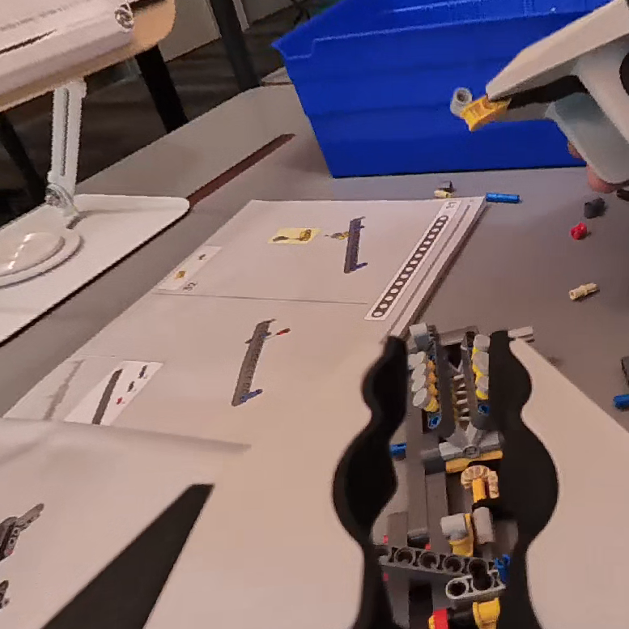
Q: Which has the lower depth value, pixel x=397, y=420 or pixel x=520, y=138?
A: pixel x=397, y=420
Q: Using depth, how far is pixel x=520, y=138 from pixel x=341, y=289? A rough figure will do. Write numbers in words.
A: nineteen centimetres
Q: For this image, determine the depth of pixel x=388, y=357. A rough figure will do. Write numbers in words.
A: twelve centimetres
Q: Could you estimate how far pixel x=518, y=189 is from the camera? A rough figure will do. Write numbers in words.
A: forty-six centimetres
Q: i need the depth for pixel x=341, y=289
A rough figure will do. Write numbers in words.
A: forty centimetres
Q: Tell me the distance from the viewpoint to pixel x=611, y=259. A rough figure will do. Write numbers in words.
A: thirty-five centimetres
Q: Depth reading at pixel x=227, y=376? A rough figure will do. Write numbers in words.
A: thirty-five centimetres
